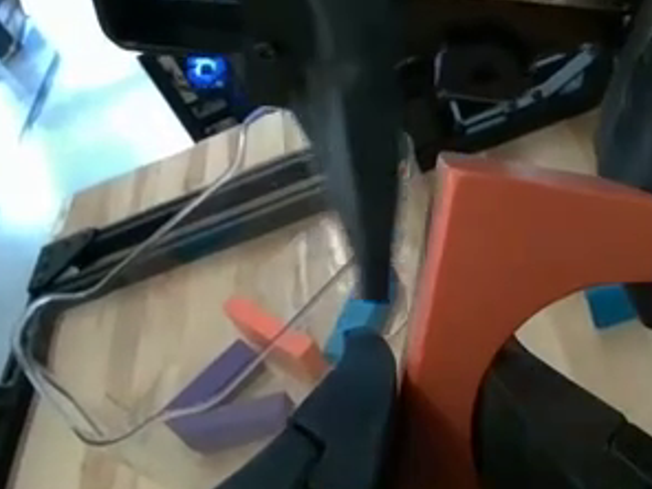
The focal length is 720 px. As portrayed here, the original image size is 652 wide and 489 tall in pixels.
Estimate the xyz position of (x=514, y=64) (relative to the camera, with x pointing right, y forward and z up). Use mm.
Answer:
(45, 169, 43)

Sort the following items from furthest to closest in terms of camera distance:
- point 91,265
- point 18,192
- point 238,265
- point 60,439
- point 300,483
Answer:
point 18,192
point 91,265
point 238,265
point 60,439
point 300,483

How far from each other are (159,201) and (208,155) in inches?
2.80

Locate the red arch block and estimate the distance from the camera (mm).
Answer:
[523, 283], 90 mm

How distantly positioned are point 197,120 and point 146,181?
149.5 cm

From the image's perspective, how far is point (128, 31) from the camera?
17.0cm

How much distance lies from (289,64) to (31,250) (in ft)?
8.78

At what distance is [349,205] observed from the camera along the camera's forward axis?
106mm

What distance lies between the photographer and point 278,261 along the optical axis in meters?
0.58

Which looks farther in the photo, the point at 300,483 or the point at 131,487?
the point at 131,487

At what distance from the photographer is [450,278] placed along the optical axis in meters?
0.09

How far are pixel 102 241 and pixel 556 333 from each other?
43.0cm

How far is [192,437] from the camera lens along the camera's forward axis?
471 mm

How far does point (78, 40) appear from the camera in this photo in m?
4.11

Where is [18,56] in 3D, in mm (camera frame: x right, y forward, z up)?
(-1812, 4295, 1115)

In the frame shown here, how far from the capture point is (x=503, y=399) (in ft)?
0.27

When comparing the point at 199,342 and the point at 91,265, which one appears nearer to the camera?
the point at 199,342

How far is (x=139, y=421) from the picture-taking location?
0.52 meters
